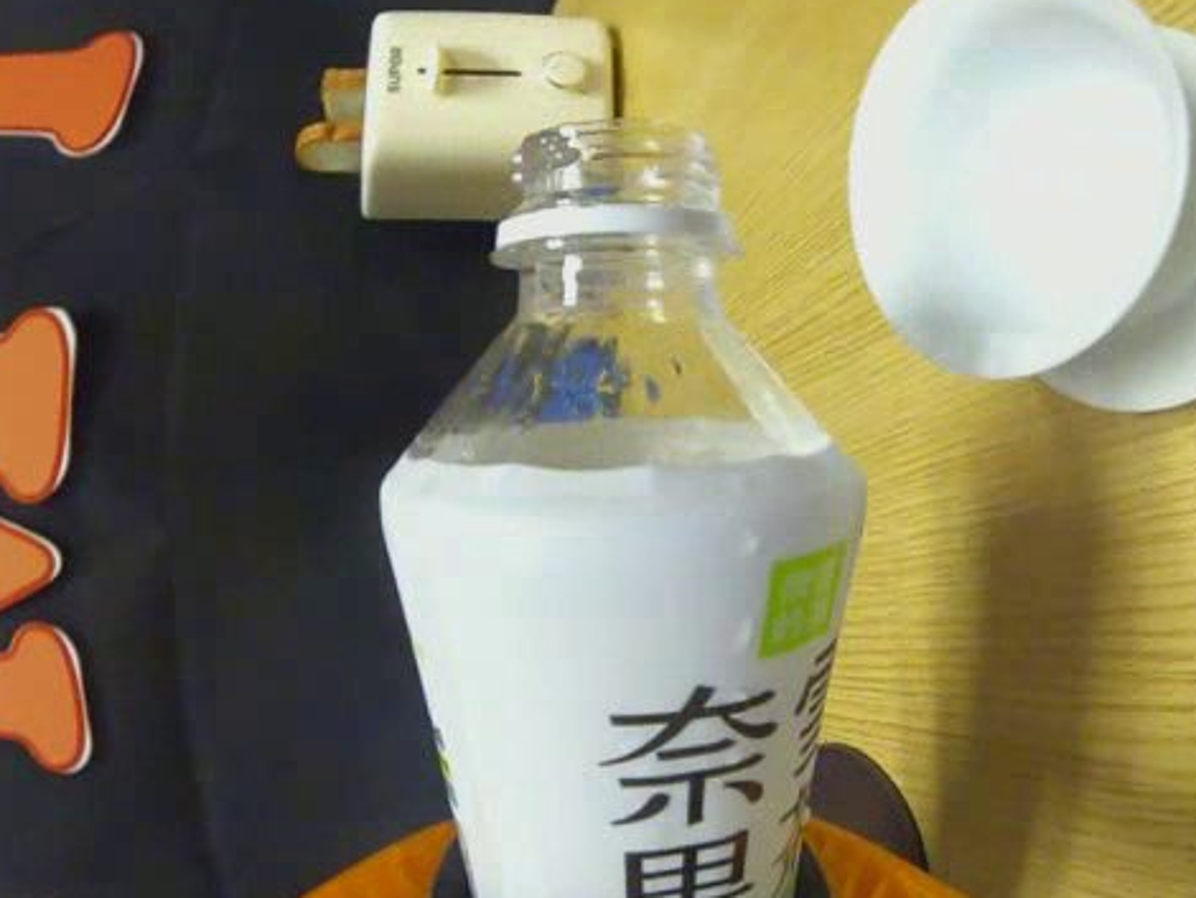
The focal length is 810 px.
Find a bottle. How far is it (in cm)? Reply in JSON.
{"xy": [617, 492], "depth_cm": 7.7}
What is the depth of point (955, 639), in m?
0.211
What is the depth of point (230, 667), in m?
0.499
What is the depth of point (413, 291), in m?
0.581
